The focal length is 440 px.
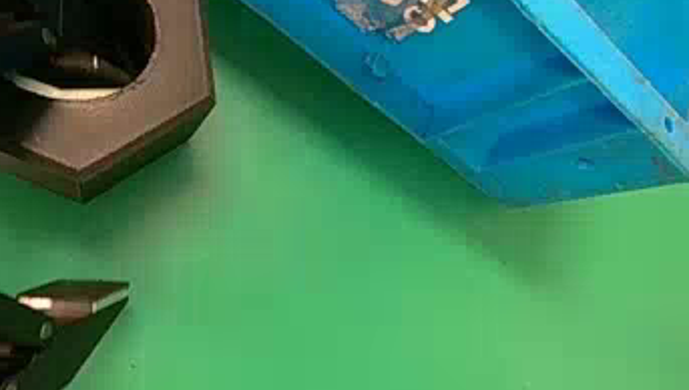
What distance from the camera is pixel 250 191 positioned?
19.6 centimetres

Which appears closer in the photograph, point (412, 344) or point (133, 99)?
point (133, 99)

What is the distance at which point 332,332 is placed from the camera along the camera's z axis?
20.6cm

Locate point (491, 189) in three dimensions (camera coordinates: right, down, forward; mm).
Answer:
(83, -3, 252)

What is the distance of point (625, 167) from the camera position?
194 mm

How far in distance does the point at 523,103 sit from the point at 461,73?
0.111 ft

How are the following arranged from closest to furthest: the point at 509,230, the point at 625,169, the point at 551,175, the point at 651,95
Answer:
the point at 651,95 → the point at 625,169 → the point at 551,175 → the point at 509,230

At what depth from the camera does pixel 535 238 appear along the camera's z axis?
286 mm

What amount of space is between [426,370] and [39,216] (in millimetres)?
192

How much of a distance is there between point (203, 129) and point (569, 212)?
0.818 feet

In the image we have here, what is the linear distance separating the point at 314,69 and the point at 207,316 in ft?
0.43

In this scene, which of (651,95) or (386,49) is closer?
(651,95)

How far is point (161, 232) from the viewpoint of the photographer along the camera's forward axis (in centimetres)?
17.5

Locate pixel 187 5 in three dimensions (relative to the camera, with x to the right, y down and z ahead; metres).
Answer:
(-0.050, -0.060, 0.133)

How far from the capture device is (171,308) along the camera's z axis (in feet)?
0.56

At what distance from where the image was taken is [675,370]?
13.39 inches

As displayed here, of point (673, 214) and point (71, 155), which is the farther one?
point (673, 214)

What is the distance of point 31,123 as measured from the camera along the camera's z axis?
0.12m

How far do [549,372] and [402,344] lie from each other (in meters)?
0.11

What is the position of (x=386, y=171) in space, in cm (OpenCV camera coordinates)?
(2.2, -1.3, 23.5)

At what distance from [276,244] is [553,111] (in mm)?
138

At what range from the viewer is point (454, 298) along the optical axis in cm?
24.6

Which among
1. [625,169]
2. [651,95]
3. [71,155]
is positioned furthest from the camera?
[625,169]
